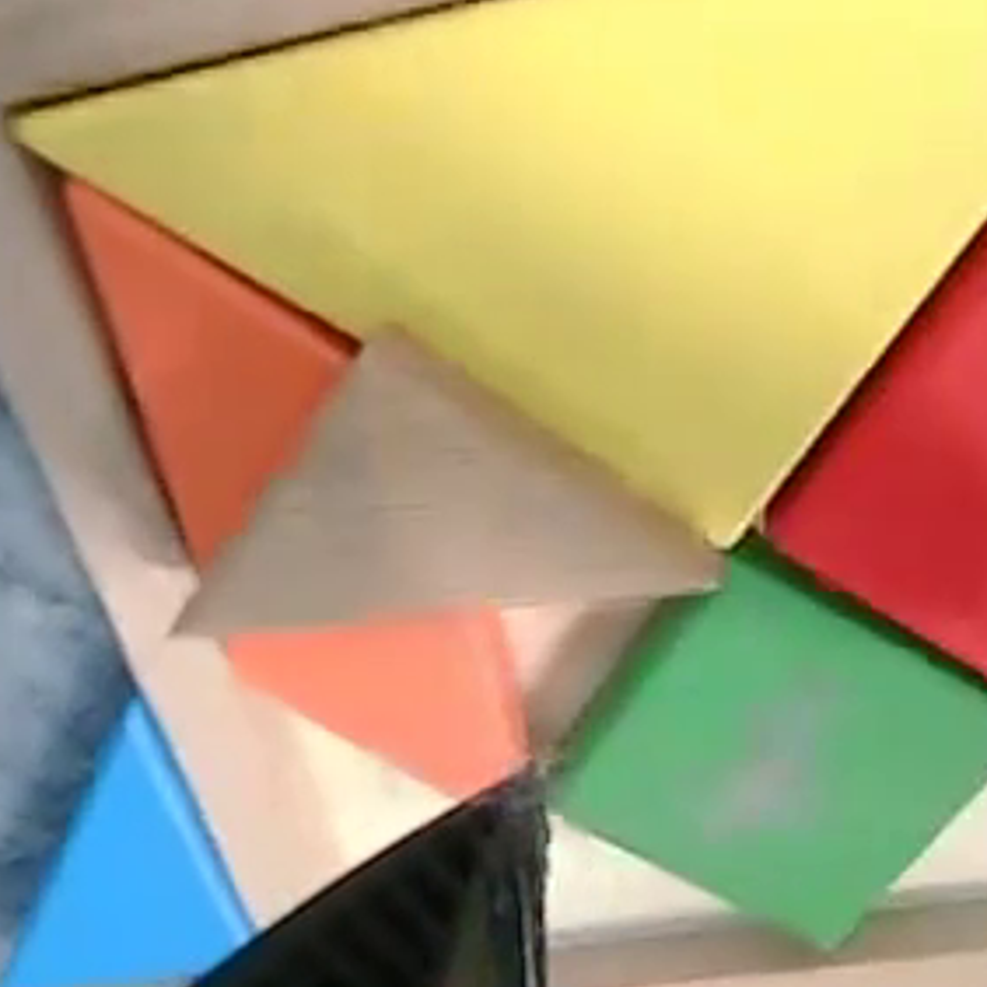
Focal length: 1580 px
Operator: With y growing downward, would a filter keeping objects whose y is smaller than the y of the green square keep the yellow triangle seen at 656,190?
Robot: Yes
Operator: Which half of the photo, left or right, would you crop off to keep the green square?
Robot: Left
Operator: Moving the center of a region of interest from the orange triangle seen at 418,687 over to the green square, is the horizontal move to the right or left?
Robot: Right
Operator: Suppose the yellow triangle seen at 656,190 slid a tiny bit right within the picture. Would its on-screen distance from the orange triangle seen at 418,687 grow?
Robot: Yes
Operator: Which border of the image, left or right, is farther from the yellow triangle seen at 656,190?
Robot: Left
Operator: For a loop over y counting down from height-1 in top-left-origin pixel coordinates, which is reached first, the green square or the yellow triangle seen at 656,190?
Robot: The green square
